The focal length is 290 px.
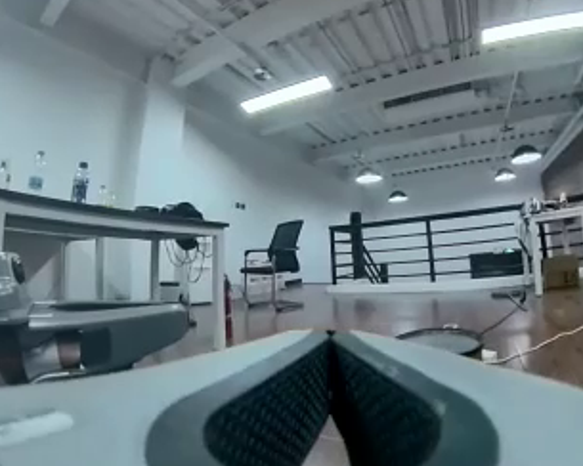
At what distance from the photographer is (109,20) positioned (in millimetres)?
2411

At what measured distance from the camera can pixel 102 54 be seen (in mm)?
2616

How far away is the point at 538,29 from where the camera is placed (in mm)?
1600

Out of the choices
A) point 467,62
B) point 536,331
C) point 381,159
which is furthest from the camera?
point 381,159

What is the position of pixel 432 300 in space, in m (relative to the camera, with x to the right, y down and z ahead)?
(1.413, 0.730, 2.722)

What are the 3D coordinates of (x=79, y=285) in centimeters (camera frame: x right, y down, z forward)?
(-208.8, 56.6, 260.5)

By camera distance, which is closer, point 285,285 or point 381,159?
point 285,285

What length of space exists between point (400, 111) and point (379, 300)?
110.11 inches

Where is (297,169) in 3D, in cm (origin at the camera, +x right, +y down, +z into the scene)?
(10.0, -127.2, 565.7)

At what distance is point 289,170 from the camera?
17.926 feet

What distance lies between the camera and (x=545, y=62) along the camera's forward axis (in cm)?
232.1

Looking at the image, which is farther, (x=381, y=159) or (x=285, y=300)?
(x=381, y=159)

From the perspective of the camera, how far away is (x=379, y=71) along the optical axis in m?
3.397

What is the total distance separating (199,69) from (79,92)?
132.6cm

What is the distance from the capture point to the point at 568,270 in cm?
212.9

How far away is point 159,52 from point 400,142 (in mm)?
4376

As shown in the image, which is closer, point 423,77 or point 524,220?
point 524,220

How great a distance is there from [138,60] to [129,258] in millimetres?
2328

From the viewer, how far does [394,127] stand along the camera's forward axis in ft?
16.781

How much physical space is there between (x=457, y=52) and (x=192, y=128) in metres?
3.734

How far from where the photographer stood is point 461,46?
270.8 centimetres

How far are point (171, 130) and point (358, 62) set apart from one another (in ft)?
8.218

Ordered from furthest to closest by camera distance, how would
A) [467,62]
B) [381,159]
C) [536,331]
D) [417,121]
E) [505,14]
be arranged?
[381,159]
[417,121]
[467,62]
[505,14]
[536,331]
